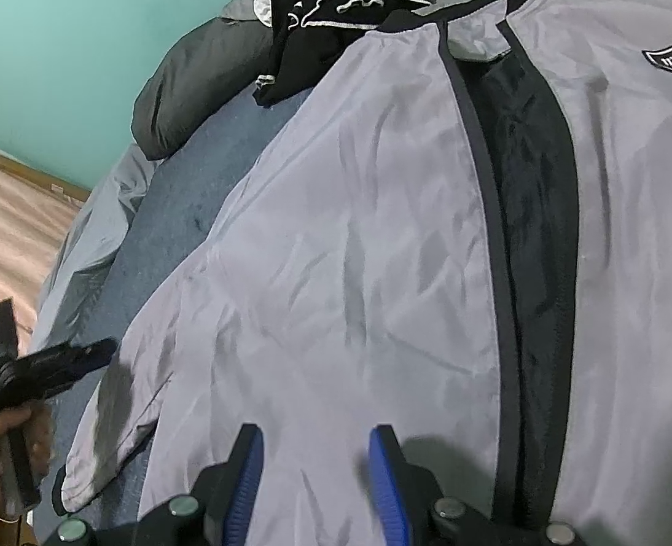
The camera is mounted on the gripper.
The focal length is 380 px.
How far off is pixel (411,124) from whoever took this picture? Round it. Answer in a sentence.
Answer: The depth is 8 inches.
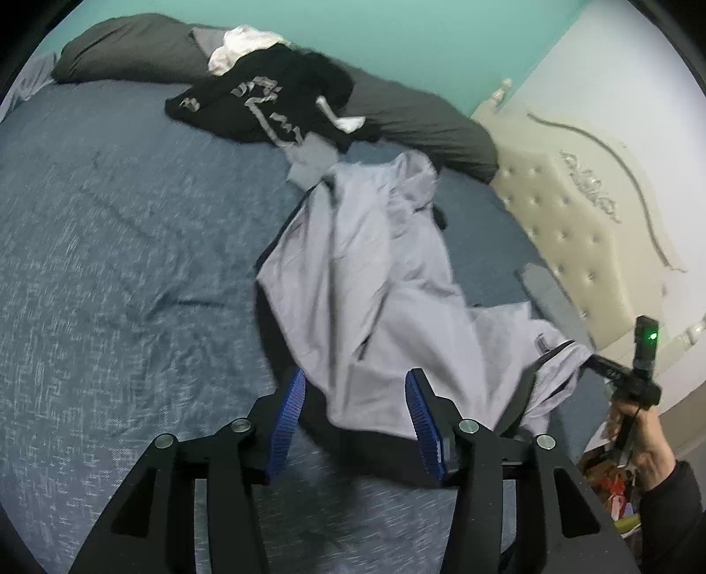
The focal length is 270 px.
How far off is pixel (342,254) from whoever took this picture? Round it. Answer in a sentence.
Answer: The depth is 11 inches.
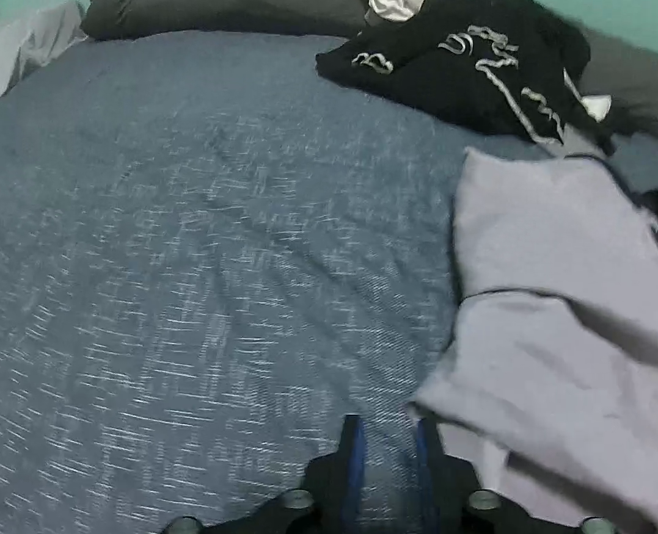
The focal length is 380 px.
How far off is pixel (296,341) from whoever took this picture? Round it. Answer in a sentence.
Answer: The depth is 7 inches.
